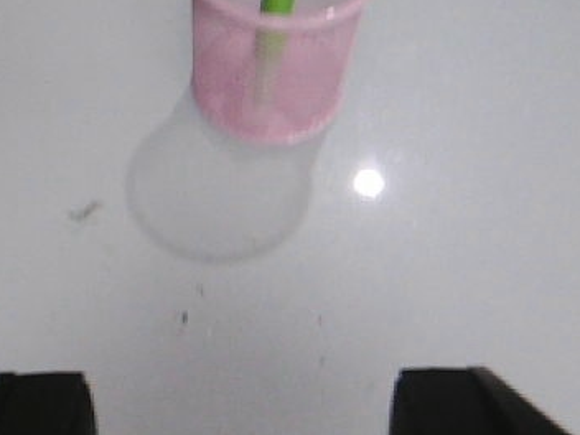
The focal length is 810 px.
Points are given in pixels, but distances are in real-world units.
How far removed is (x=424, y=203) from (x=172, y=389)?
0.504 ft

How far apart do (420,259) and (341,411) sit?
84 millimetres

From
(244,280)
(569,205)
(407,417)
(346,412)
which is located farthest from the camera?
(569,205)

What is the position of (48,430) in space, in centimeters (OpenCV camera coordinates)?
(-2.9, 2.5, 9.5)

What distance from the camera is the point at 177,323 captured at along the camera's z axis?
14.42 inches

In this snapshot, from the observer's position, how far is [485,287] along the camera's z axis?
0.388 meters

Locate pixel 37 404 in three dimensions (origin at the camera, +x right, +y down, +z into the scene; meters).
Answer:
(-0.032, 0.023, 0.100)

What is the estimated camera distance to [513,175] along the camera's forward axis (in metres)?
0.420

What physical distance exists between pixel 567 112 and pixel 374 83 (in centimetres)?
10.1

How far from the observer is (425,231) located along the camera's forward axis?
0.400 m

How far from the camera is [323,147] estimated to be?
419 millimetres

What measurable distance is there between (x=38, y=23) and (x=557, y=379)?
32.1 cm

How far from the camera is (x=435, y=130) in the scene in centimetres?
42.9

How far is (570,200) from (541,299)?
0.058 metres

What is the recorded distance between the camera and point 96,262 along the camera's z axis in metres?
0.377

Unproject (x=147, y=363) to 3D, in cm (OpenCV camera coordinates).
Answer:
(-6.3, 6.5, 35.6)

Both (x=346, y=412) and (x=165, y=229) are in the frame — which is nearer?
(x=346, y=412)

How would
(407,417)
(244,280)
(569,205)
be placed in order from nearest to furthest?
(407,417), (244,280), (569,205)

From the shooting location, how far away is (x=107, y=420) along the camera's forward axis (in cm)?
34.3

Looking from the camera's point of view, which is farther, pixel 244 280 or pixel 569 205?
pixel 569 205

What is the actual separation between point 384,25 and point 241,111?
0.378 ft

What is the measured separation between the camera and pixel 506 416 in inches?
3.88
